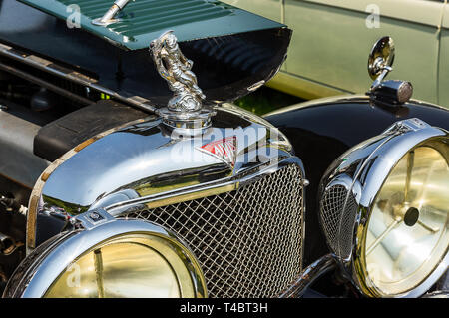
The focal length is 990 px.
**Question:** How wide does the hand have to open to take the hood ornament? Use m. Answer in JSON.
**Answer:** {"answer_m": 0.07}

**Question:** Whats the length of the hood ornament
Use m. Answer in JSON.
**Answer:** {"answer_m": 0.15}

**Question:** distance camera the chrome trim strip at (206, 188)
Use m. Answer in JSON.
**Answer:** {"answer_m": 1.46}

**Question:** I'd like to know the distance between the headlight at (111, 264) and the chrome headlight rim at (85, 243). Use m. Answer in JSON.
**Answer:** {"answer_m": 0.10}

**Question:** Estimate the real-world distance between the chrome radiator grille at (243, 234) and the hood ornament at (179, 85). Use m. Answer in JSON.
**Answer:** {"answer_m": 0.25}

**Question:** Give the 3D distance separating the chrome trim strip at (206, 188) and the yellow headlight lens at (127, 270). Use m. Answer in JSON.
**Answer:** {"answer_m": 0.17}

